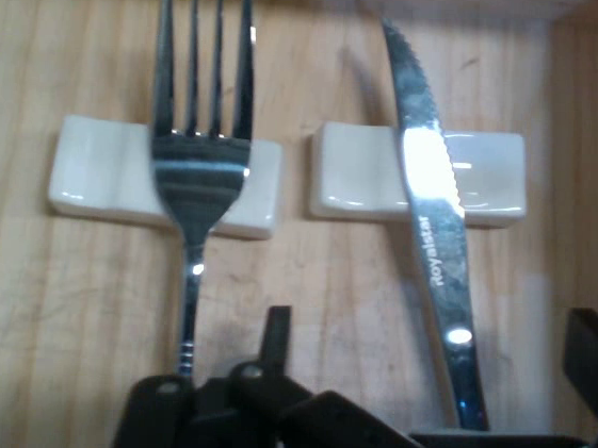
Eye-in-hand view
What's the camera's distance to the fork located at (197, 170), in mm? Roughly is fine.
=> 208 mm.
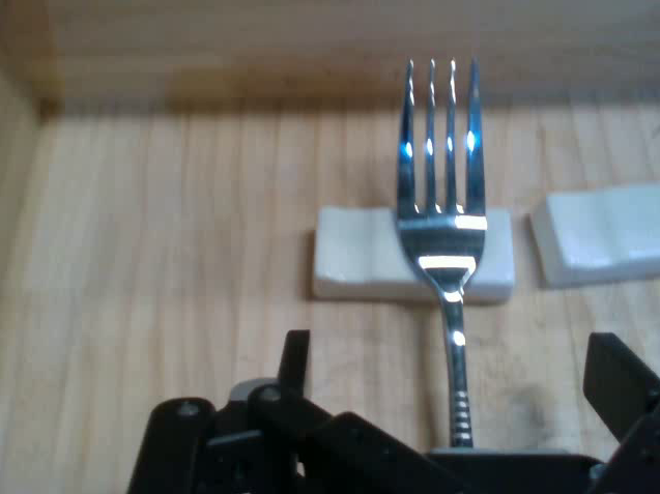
What's the camera's distance to the white block located at (351, 267), in mm? Roughly is fine.
=> 227 mm.
